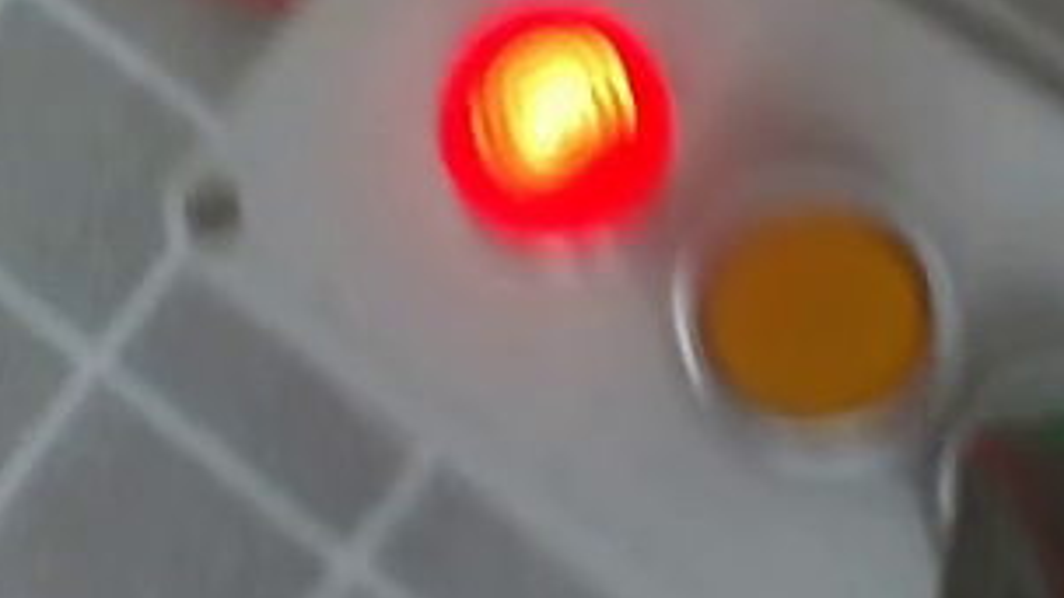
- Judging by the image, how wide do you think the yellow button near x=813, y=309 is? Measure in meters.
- 0.024 meters.
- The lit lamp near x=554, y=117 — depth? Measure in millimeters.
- 233 millimeters.
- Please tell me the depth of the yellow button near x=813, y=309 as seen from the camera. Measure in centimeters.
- 22.9 centimeters.
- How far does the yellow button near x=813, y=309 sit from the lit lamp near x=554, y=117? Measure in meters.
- 0.035 meters.
